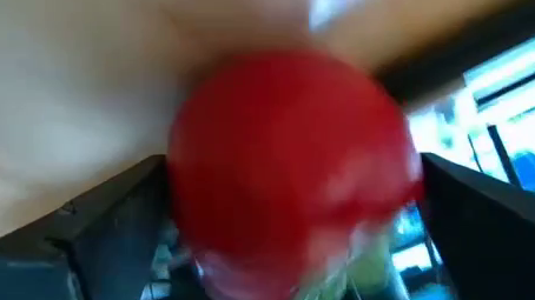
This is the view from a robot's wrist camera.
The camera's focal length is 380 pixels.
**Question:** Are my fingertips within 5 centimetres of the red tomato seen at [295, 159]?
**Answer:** yes

